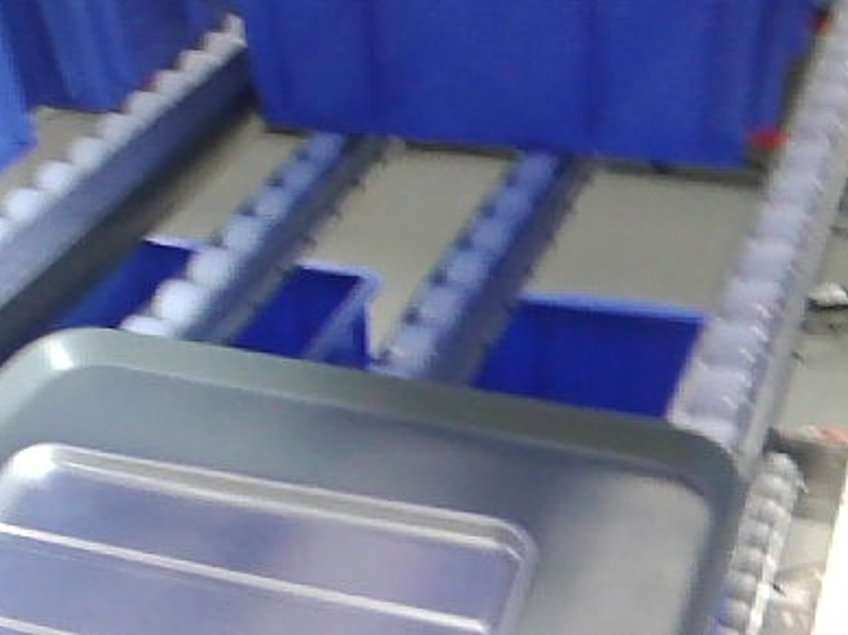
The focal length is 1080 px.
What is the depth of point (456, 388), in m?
0.496
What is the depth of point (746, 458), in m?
0.458
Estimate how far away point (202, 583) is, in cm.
43.3
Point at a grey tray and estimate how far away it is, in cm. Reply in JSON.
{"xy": [621, 506], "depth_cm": 43.9}
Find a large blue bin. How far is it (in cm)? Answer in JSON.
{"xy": [627, 53], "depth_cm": 64.4}
